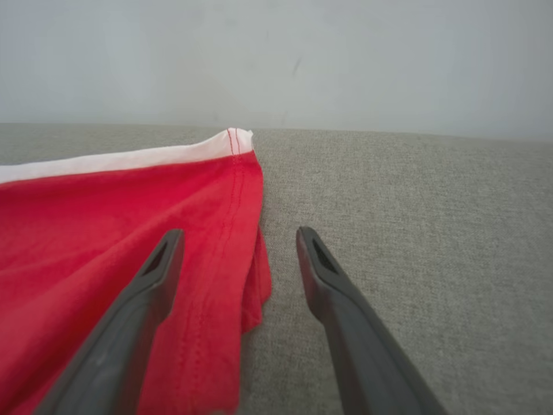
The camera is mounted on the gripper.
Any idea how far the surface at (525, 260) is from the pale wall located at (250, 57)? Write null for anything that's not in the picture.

33.5 centimetres

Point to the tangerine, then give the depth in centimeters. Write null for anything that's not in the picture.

null

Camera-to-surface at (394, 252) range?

11.6 centimetres

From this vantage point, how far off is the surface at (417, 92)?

33.9 centimetres

